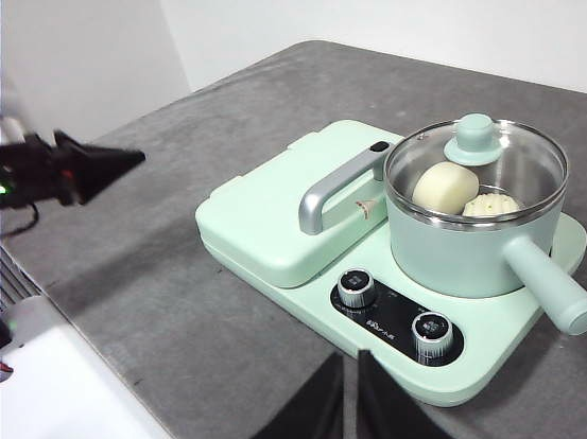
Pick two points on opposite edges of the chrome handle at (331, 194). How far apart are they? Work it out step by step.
True size ≈ 12.5 cm
Edge pixels: (299, 223), (389, 146)
Apparent size = √((389 - 299)² + (223 - 146)²) = 118 px
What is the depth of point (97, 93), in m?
1.457
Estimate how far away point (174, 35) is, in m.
1.553
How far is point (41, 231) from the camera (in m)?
0.683
